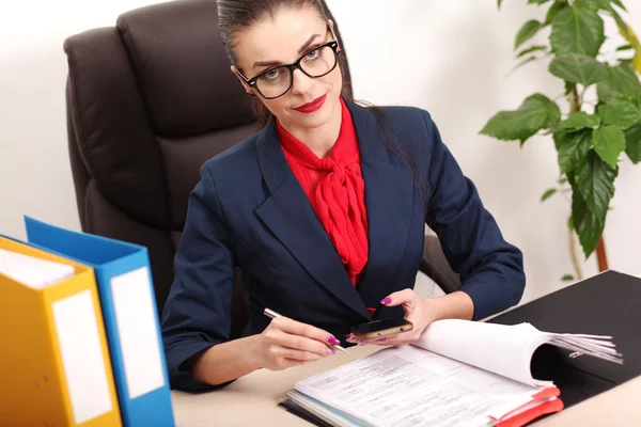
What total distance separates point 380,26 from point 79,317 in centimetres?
168

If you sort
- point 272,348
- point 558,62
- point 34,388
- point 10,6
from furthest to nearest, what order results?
1. point 558,62
2. point 10,6
3. point 272,348
4. point 34,388

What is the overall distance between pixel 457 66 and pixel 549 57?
35 cm

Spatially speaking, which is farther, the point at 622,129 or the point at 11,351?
the point at 622,129

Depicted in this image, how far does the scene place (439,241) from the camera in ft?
5.65

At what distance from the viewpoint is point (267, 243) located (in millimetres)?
1471

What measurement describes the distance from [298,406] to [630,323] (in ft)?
1.70

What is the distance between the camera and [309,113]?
1408 millimetres

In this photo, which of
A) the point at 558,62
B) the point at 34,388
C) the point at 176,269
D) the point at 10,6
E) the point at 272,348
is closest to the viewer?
the point at 34,388

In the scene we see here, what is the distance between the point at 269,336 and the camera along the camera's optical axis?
1.19 metres

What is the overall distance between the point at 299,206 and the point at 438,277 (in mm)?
447

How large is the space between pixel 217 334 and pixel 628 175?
1.95 m

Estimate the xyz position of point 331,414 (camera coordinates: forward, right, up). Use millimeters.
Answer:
(1101, 15, -268)

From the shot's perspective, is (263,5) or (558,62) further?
(558,62)

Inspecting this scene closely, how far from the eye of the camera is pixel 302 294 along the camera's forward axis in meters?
1.50

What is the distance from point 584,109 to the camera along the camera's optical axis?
9.12 feet

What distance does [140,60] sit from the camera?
1.70 m

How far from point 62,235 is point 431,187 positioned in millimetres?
761

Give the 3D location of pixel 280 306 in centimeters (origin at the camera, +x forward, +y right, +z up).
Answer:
(155, -8, -18)

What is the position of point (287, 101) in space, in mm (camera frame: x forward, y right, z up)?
(1403, -55, 190)

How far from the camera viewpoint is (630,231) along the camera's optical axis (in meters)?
2.97

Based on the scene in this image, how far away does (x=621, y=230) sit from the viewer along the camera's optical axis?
296cm

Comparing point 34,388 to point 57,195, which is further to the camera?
point 57,195
